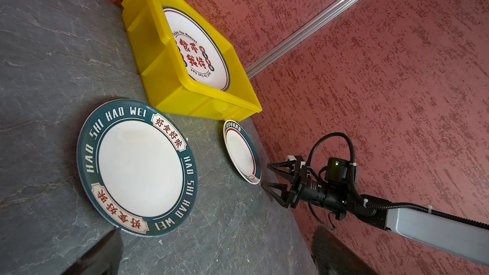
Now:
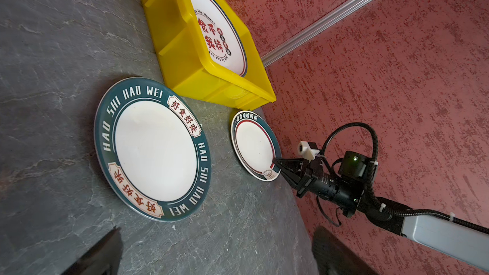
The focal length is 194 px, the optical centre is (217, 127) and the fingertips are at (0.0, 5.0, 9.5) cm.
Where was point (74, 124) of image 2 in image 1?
[58, 149]
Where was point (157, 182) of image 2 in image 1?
[141, 199]
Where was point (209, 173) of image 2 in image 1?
[195, 186]
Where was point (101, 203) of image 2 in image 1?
[86, 223]
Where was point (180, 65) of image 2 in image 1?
[162, 84]
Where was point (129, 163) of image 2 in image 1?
[113, 183]
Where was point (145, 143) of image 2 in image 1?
[129, 162]
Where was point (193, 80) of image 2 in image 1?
[175, 97]
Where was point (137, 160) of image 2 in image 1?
[121, 178]
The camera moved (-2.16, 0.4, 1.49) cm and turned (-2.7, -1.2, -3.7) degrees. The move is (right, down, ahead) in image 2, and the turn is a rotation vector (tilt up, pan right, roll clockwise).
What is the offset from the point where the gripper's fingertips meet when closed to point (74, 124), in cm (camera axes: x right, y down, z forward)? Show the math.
Same point in image 1: (58, 149)
Lens distortion: small
With the camera's turn undone = (58, 149) rotated by (2.7, 1.2, 3.7) degrees = (64, 130)
Disparity in x = 64 - 74 = -10 px
Pixels from centre = 64 - 217 = -153 px
Depth = (focal length × move right - pixels from centre × move ahead) / disparity = (194 × (-2.16) - (-153) × 1.49) / (-10) = (-419.04 - (-227.97)) / (-10) = -191.07 / (-10) = 19.1 cm
Right of the camera = (x - centre x) × depth / focal length = (74 - 217) × 19.1 / 194 = -14.1 cm
Down from the camera = (y - centre y) × depth / focal length = (124 - 127) × 19.1 / 194 = -0.3 cm
Offset = (right, down, depth) - fingertips = (-14.1, -0.3, 19.1) - (0.0, 5.0, 9.5) = (-14.1, -5.3, 9.6) cm
Between the fingers? no
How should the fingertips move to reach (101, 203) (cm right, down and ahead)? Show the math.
Same point in image 1: (86, 223)
Lens distortion: small
With the camera's turn undone = (86, 223) rotated by (2.7, 1.2, 3.7) degrees = (89, 203)
Disparity in x = 89 - 101 = -12 px
Pixels from centre = 89 - 217 = -128 px
Depth = (focal length × move right - pixels from centre × move ahead) / disparity = (194 × (-2.16) - (-128) × 1.49) / (-12) = (-419.04 - (-190.72)) / (-12) = -228.32 / (-12) = 19.0 cm
Right of the camera ≈ -11.4 cm
Down from the camera ≈ 7.0 cm
Offset = (right, down, depth) - fingertips = (-11.4, 7.0, 19.0) - (0.0, 5.0, 9.5) = (-11.4, 2.0, 9.5) cm
Between the fingers? no
